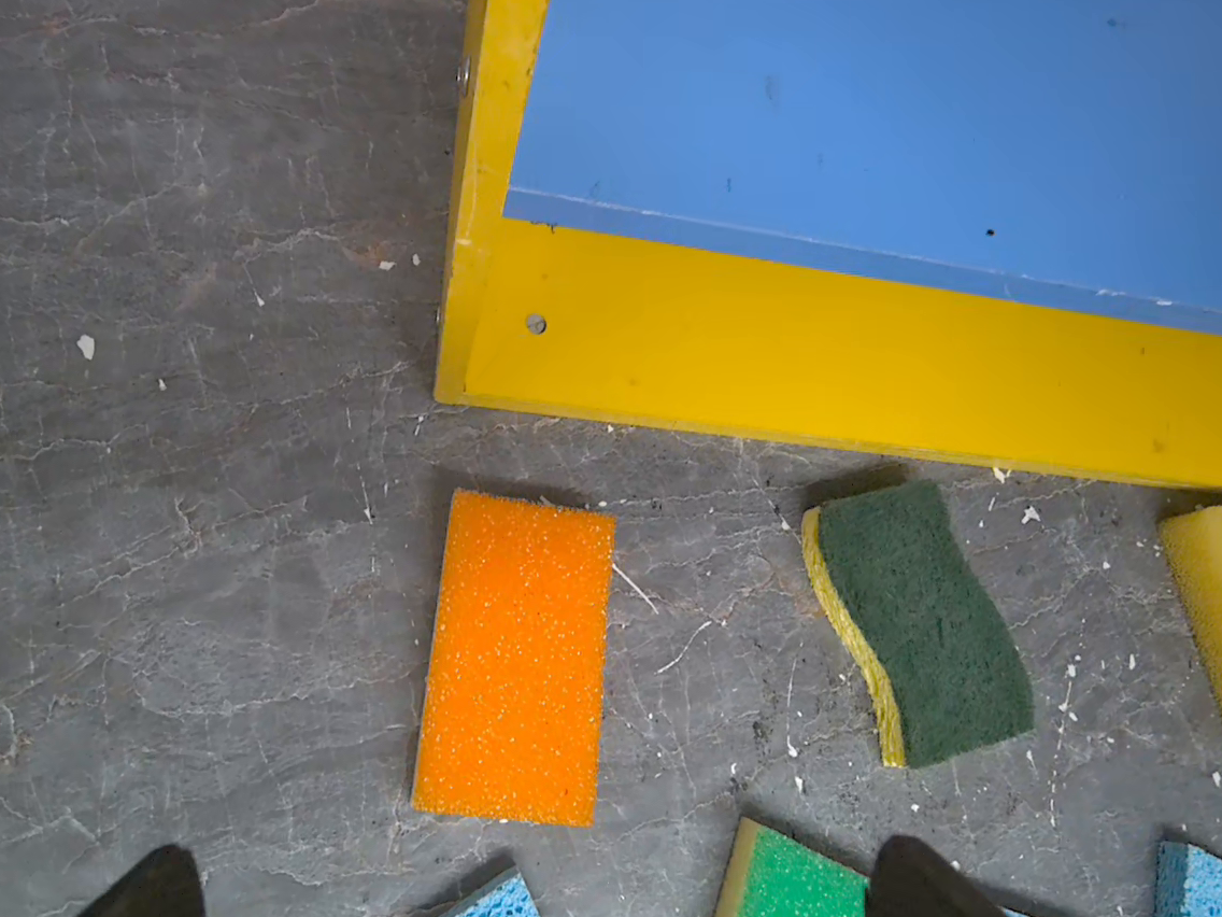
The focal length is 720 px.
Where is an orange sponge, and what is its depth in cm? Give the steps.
Location: (515, 679)
Endpoints: (432, 650), (602, 667)
Size in the image = √((602 − 432)² + (667 − 650)²) = 171 px
Actual size ≈ 6.7 cm
Depth = focal length × actual size / size in the image = 720 × 6.7 / 171 = 28.2 cm
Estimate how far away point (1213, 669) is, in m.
0.359
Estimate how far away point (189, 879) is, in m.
0.094
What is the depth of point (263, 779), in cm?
27.3
